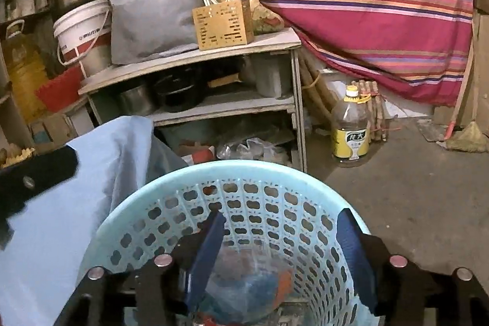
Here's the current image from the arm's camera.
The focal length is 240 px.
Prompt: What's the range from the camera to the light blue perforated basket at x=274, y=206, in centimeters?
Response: 26.7 centimeters

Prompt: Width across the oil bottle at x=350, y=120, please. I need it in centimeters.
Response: 15.8 centimeters

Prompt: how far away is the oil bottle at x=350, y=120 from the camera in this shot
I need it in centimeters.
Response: 92.0 centimeters

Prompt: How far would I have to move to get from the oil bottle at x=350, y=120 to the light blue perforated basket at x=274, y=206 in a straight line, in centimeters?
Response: 74.1 centimeters

